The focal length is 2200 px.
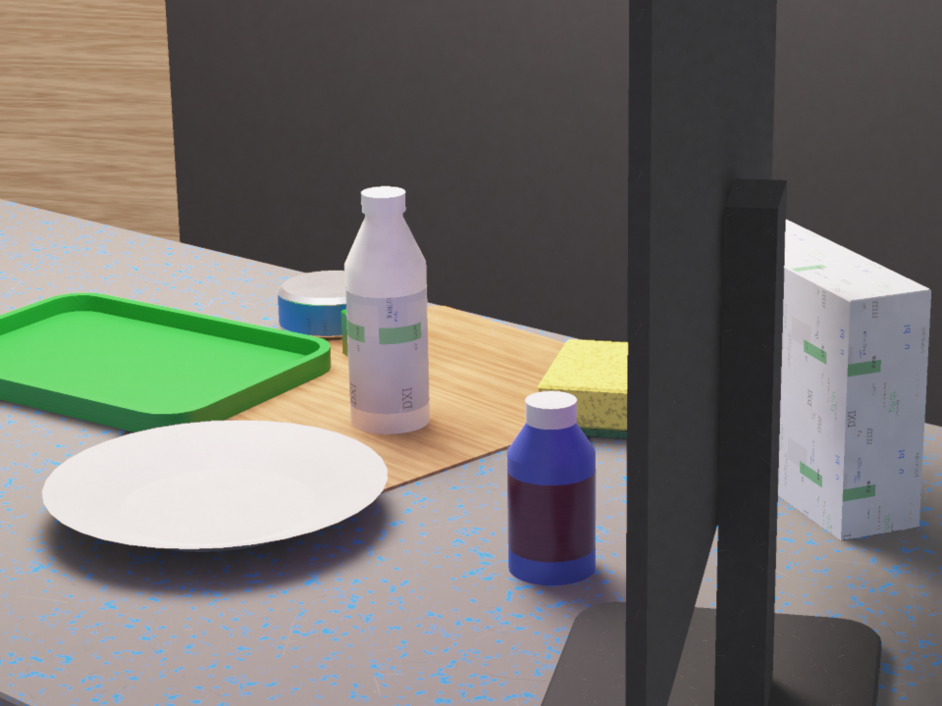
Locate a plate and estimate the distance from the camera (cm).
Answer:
(215, 484), 144.4 cm

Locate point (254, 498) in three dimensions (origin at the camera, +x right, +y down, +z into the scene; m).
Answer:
(-0.139, 0.094, 1.420)

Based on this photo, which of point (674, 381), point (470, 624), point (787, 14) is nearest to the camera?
point (674, 381)

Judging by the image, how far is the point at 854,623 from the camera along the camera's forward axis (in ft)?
4.012

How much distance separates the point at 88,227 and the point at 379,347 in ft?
2.144

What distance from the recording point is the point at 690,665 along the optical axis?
3.862 ft

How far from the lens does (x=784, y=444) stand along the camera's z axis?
1407 mm

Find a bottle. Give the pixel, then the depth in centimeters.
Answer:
(551, 494), 128.2 centimeters

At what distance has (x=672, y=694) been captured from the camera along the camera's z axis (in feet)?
3.758

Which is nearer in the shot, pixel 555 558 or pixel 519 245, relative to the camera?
pixel 555 558

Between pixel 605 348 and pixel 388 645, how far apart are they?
0.429 meters

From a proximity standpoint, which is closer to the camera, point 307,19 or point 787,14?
point 787,14

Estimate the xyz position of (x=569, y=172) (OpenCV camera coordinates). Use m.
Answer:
(0.096, -0.176, 2.138)

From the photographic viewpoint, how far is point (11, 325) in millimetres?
1766

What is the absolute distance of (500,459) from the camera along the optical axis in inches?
58.94

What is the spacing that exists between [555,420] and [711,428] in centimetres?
24.6

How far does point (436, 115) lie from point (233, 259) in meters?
0.350

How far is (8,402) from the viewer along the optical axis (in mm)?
1624

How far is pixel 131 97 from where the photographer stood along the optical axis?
4533 mm
